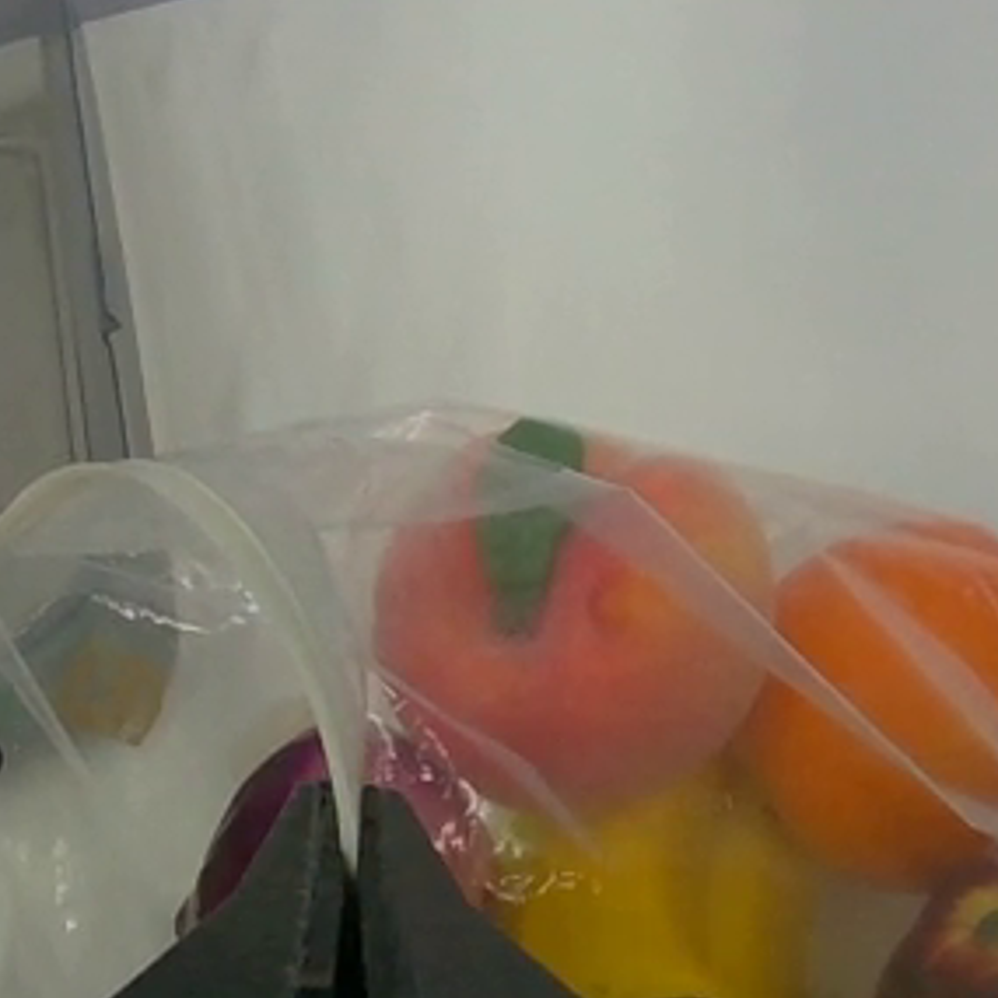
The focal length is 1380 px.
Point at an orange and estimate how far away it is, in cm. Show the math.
Pixel: (929, 625)
Edge pixels: (862, 537), (986, 846)
Span in pixels = √((986 − 862)² + (846 − 537)²) = 333 px
Real span ≈ 6.3 cm
Distance = focal length × real span ÷ span in pixels = 1380 × 6.3 ÷ 333 = 26.1 cm
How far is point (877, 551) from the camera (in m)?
0.267
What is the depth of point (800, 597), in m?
0.263
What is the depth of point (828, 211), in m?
0.438
